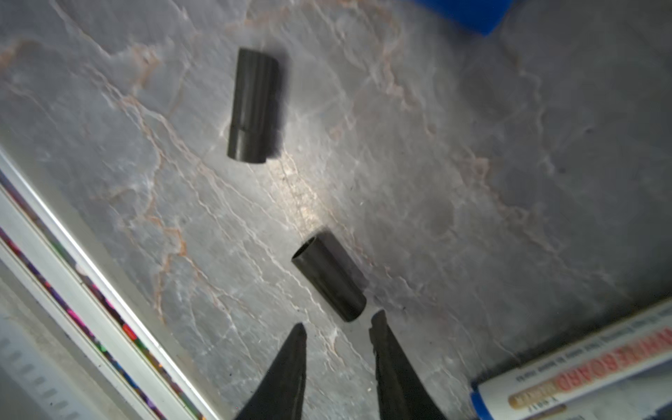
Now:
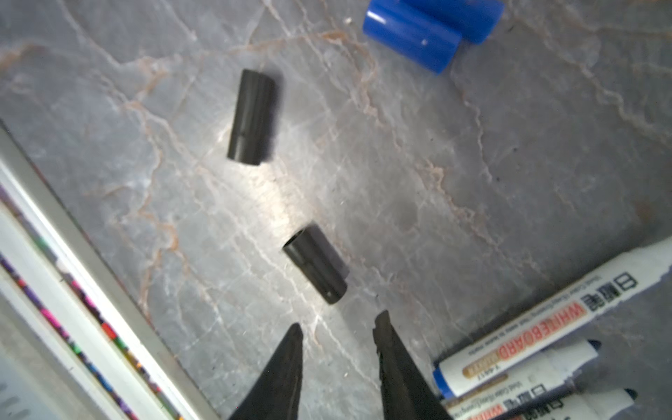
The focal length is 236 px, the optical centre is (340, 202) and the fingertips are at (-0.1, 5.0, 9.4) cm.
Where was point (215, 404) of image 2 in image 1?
[234, 409]
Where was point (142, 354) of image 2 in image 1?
[162, 356]
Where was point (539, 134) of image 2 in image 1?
[625, 109]
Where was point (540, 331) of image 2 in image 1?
[615, 362]
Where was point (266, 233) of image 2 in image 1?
[276, 238]
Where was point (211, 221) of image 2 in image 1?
[218, 225]
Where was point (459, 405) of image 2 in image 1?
out of view
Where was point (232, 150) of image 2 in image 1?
[232, 147]
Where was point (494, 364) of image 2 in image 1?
[550, 396]
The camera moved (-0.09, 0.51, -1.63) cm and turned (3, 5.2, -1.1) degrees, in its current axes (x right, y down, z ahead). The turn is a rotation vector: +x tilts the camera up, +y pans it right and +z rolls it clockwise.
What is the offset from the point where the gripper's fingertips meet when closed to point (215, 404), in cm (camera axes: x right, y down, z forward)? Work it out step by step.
In image 1: (234, 409)
Lens distortion: small
Without the rotation = (234, 409) rotated by (-3, -5.2, 1.1) degrees = (196, 441)
Disparity in y = 441 - 404 = 37 px
Pixels from centre = 441 - 202 = 239 px
Depth = (focal length · move down - pixels from centre · move ahead) / disparity = (236 · 0.51 - 239 · (-1.63)) / 37 = (120.36 - (-389.57)) / 37 = 509.93 / 37 = 13.8 cm
Right of the camera ≈ -7.3 cm
Down from the camera ≈ 11.1 cm
From the fingertips = (right, down, depth) - fingertips = (-7.3, 11.1, 13.8) - (-0.1, 5.0, 9.4) = (-7.2, 6.1, 4.4) cm
Would the fingertips close on that exact spot? no
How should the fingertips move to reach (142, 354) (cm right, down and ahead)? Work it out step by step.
In image 1: (162, 356)
Lens distortion: small
Without the rotation = (162, 356) rotated by (-3, -5.2, 1.1) degrees = (114, 384)
Disparity in y = 384 - 354 = 30 px
Pixels from centre = 384 - 202 = 182 px
Depth = (focal length · move down - pixels from centre · move ahead) / disparity = (236 · 0.51 - 182 · (-1.63)) / 30 = (120.36 - (-296.66)) / 30 = 417.02 / 30 = 13.9 cm
Right of the camera ≈ -11.7 cm
Down from the camera ≈ 8.4 cm
From the fingertips = (right, down, depth) - fingertips = (-11.7, 8.4, 13.9) - (-0.1, 5.0, 9.4) = (-11.6, 3.4, 4.5) cm
Would the fingertips close on that exact spot? no
